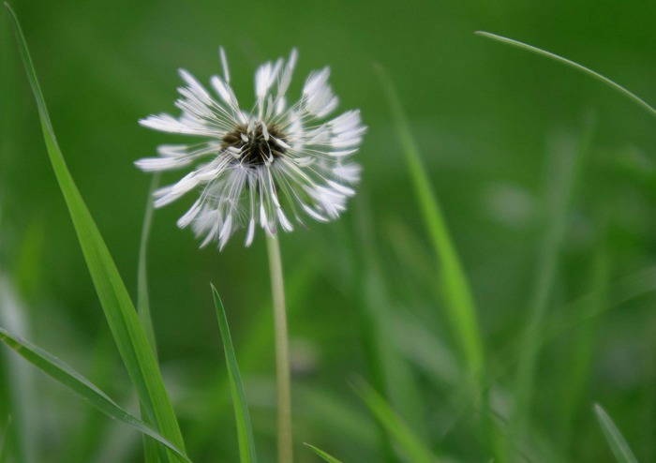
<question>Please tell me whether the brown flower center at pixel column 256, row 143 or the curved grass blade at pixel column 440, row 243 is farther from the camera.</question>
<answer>the curved grass blade</answer>
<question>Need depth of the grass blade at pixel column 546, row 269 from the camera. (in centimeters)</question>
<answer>approx. 24.0 cm</answer>
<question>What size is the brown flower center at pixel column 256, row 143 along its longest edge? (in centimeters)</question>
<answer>approx. 1.1 cm</answer>
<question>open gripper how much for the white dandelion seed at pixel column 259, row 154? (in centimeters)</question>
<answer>approx. 3.8 cm</answer>
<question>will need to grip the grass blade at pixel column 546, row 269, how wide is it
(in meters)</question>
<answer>approx. 0.004 m</answer>
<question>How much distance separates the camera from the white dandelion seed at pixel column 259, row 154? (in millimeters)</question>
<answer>approx. 193 mm</answer>
